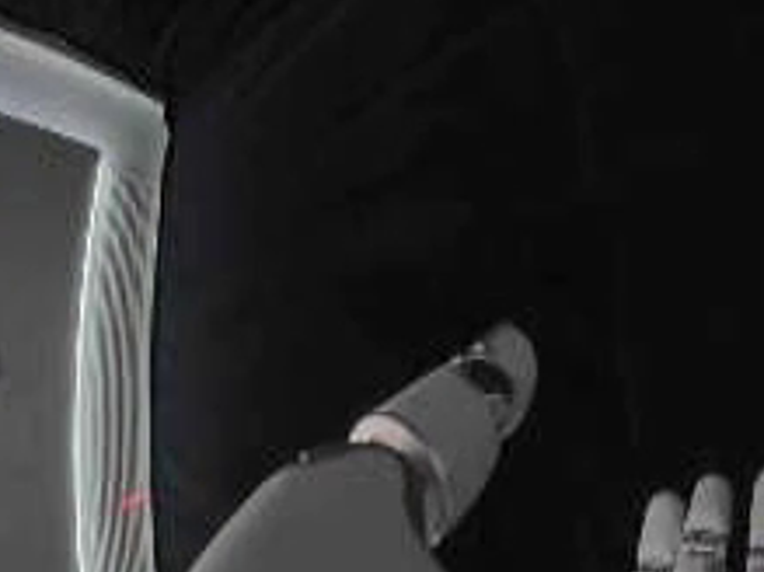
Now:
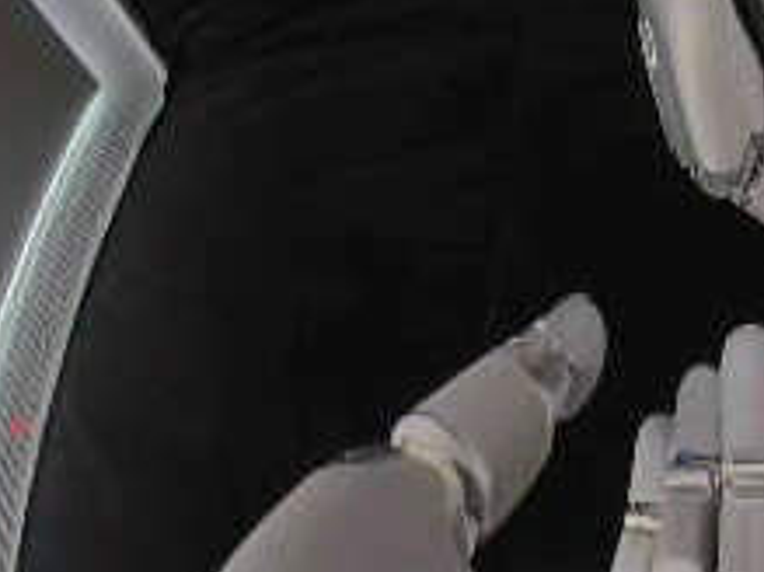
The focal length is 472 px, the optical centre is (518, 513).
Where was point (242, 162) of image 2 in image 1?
[263, 146]
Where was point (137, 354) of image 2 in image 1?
[216, 377]
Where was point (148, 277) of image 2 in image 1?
[205, 300]
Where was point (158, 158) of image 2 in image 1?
[181, 186]
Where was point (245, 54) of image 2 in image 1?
[232, 45]
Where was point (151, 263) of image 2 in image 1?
[204, 285]
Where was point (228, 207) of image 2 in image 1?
[262, 195]
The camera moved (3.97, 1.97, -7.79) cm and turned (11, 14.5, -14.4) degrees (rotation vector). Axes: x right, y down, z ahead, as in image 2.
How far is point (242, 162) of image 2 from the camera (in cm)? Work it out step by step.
In image 1: (263, 146)
Lens distortion: too large to triangulate
Depth: about 99.7 cm
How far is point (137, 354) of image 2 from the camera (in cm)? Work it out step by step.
In image 1: (216, 377)
Lens distortion: too large to triangulate
Depth: about 93.3 cm
